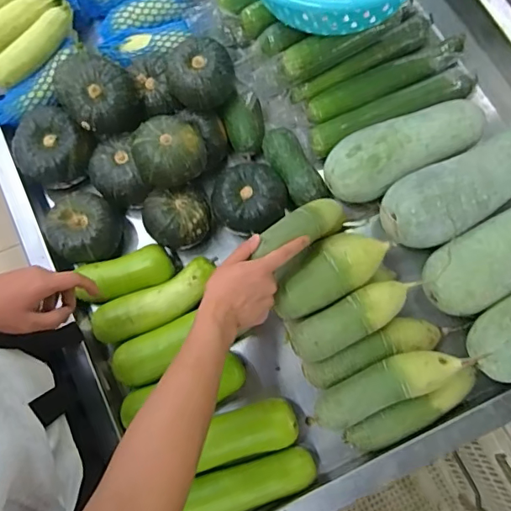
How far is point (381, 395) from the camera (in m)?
0.616
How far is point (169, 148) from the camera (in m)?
0.678
